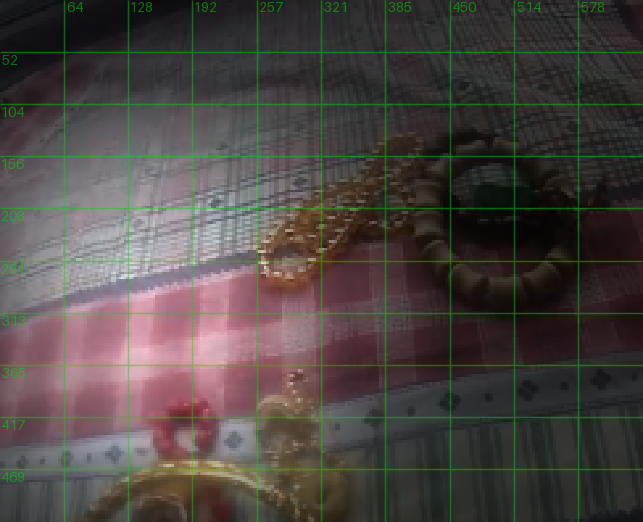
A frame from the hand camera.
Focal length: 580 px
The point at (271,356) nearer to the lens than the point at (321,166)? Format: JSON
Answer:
{"result": true}
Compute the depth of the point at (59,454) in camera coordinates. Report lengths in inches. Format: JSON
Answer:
{"result_in": 10.6}
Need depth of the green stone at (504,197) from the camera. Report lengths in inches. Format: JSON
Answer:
{"result_in": 11.0}
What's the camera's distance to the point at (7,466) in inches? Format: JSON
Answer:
{"result_in": 10.8}
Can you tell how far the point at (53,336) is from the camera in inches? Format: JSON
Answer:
{"result_in": 12.6}
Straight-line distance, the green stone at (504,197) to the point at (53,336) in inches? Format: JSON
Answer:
{"result_in": 10.4}
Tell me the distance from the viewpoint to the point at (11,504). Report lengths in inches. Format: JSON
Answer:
{"result_in": 10.2}
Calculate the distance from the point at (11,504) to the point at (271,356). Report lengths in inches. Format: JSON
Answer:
{"result_in": 6.6}
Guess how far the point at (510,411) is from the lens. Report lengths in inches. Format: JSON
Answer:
{"result_in": 8.6}
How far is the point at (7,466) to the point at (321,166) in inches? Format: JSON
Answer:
{"result_in": 9.8}
